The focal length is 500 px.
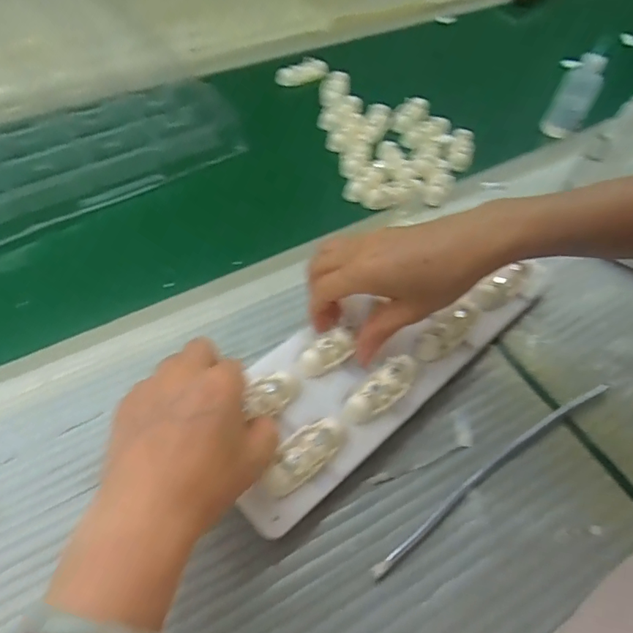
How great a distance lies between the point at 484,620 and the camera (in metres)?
0.288

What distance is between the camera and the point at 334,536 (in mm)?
308

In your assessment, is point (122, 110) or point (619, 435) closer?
point (619, 435)

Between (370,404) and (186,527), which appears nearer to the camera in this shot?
(186,527)

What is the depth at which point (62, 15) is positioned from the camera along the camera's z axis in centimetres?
62.0

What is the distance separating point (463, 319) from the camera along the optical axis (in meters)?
0.383

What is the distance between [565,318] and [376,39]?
53.8 centimetres

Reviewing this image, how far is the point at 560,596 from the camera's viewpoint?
0.299 m

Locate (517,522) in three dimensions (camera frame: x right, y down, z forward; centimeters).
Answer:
(13.0, 13.4, 32.6)

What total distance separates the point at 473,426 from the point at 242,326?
0.191m

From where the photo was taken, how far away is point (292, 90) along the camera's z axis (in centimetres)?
62.1

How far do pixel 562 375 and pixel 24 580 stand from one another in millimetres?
394

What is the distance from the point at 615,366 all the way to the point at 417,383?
0.582 ft

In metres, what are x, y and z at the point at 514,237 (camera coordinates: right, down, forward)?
(0.118, -0.047, 0.303)

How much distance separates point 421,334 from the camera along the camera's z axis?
377 millimetres

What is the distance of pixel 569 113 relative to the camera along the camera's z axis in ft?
1.950

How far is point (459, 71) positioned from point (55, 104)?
738 mm

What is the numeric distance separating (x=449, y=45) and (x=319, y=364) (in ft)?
2.389

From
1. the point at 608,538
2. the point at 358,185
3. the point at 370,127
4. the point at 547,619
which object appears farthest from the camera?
the point at 370,127

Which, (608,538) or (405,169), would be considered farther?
(405,169)

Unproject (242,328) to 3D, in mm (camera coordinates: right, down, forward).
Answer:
(-60, 10, 400)

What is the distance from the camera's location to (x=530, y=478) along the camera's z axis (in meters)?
0.344

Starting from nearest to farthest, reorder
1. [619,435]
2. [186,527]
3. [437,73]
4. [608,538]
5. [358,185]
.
[186,527] < [608,538] < [619,435] < [358,185] < [437,73]
